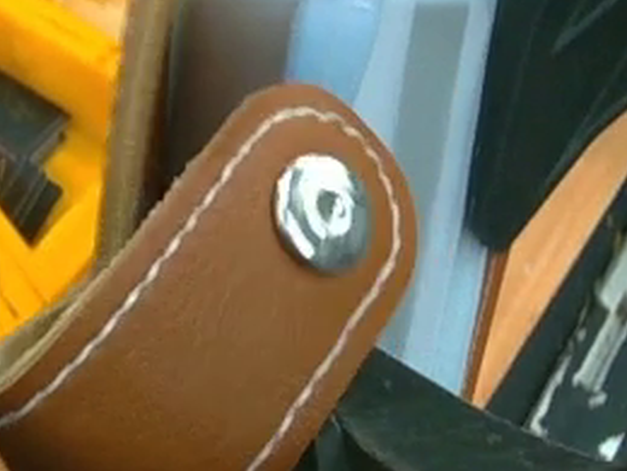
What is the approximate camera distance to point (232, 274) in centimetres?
8.2

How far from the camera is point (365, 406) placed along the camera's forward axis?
8.9 centimetres

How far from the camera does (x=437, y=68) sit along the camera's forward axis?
0.570 ft

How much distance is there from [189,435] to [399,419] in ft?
0.053

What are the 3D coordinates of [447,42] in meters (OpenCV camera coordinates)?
(0.021, -0.031, 0.174)

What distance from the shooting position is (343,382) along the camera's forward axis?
8.7 centimetres

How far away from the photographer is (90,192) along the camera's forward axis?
0.562 m

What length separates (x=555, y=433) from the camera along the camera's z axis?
579 millimetres

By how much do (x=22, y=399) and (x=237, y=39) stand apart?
0.075m

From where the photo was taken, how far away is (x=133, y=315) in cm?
7.9

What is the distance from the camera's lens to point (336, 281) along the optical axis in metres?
0.086

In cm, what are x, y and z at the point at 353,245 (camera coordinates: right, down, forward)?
(0.3, 0.1, 8.7)

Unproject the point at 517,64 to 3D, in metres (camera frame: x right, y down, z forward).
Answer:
(0.033, -0.029, 0.181)

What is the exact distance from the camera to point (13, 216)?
1.841 ft

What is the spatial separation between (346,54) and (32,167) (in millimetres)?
445
